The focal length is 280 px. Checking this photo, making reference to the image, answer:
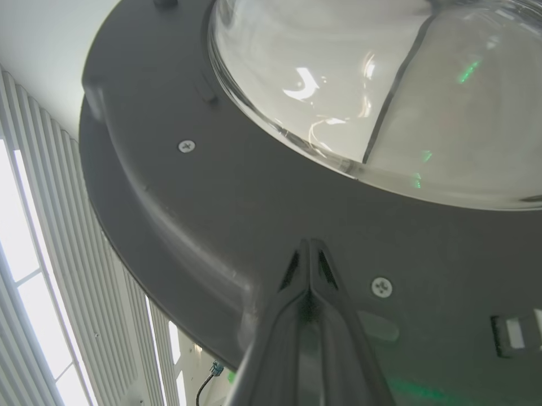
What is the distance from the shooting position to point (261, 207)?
0.120 metres

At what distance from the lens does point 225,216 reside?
12.0 centimetres

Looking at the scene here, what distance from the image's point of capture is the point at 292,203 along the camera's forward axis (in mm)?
119

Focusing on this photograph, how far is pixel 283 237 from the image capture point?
0.377ft

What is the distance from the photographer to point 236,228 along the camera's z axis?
0.118 m
